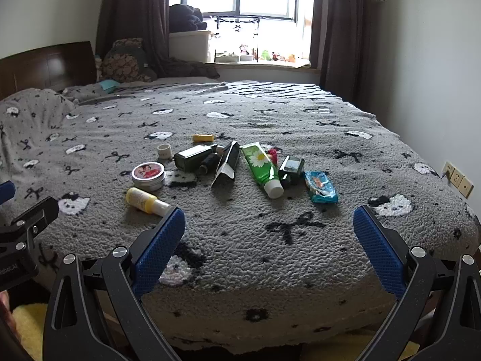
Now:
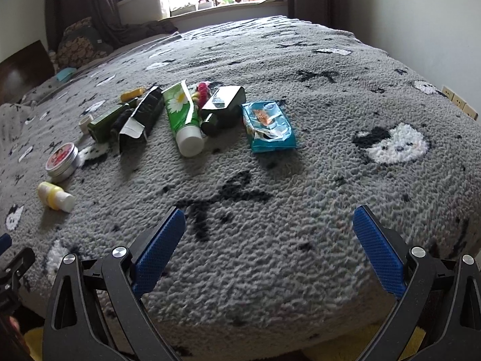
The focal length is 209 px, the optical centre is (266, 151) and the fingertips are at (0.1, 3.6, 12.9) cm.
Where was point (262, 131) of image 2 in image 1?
[319, 190]
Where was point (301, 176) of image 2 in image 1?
[339, 217]
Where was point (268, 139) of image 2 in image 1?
[323, 195]
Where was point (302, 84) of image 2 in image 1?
[337, 160]
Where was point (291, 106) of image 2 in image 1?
[332, 176]
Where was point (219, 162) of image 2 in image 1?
[293, 204]
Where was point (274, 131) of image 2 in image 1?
[325, 191]
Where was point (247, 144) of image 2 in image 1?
[308, 196]
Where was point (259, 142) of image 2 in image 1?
[318, 196]
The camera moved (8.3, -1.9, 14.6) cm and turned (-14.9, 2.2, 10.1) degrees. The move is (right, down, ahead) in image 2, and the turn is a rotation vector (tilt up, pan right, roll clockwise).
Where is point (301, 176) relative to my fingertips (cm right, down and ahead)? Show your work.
Match in image 1: (339, 217)
Lens distortion: too large to triangulate
Estimated depth ≈ 17.7 cm
Right of the camera = (x - centre x) × depth / focal length = (301 - 266) × 17.7 / 209 = 3.0 cm
Down from the camera = (y - centre y) × depth / focal length = (176 - 151) × 17.7 / 209 = 2.1 cm
From the fingertips = (right, down, depth) - fingertips = (3.0, 2.1, 17.7) - (0.1, 3.6, 12.9) = (2.9, -1.5, 4.8) cm
Between the fingers? no
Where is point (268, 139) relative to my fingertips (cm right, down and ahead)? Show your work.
Match in image 1: (323, 195)
Lens distortion: small
Without the rotation = (323, 195) rotated by (14.9, -2.2, -10.1) degrees = (316, 130)
Parallax in x = 316 - 268 = 48 px
Pixels from centre = 316 - 266 = 50 px
Depth = (focal length × move right - pixels from centre × move ahead) / parallax = (209 × 8.3 - 50 × 14.6) / 48 = (1734.7 - 730) / 48 = 1004.7 / 48 = 20.9 cm
Right of the camera = (x - centre x) × depth / focal length = (268 - 266) × 20.9 / 209 = 0.2 cm
Down from the camera = (y - centre y) × depth / focal length = (139 - 151) × 20.9 / 209 = -1.2 cm
From the fingertips = (right, down, depth) - fingertips = (0.2, -1.2, 20.9) - (0.1, 3.6, 12.9) = (0.1, -4.8, 8.0) cm
Between the fingers? no
